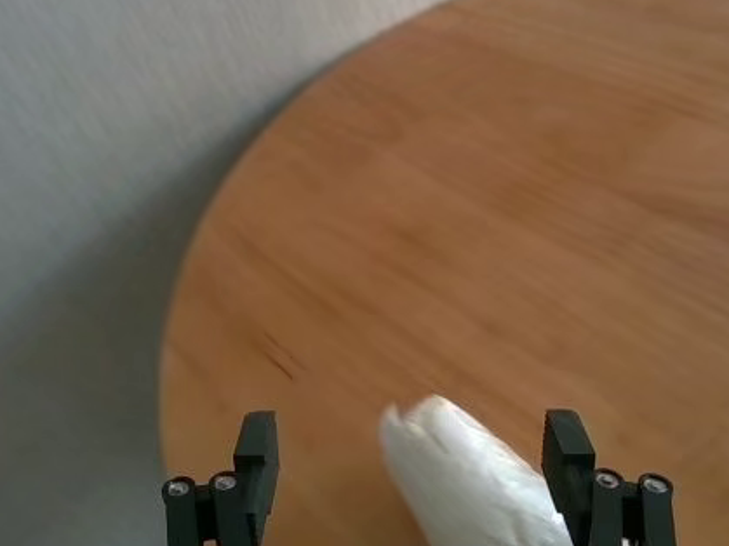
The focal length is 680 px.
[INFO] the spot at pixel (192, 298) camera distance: 40cm.
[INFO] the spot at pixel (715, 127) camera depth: 38cm.
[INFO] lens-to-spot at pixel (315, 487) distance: 31cm.
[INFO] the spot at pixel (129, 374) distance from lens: 64cm.
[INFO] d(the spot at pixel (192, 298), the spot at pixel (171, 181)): 17cm.
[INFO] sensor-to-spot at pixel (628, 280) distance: 33cm.
